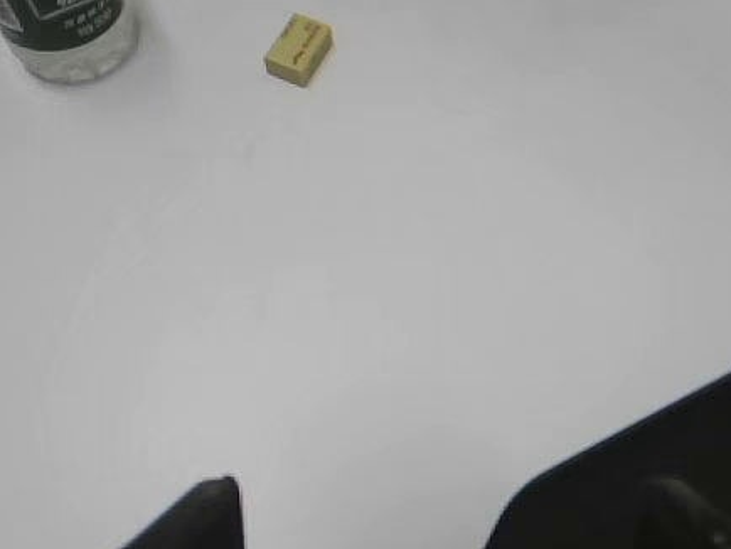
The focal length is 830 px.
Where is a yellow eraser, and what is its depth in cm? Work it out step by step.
Location: (304, 42)
Opposite edges: (281, 78), (317, 21)
Apparent size = √((317 - 281)² + (78 - 21)²) = 67 px
Physical size ≈ 3.4 cm
Depth = focal length × physical size / apparent size = 830 × 3.4 / 67 = 42.1 cm
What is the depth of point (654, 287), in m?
0.364
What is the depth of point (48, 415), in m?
0.333
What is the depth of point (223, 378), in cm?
34.1
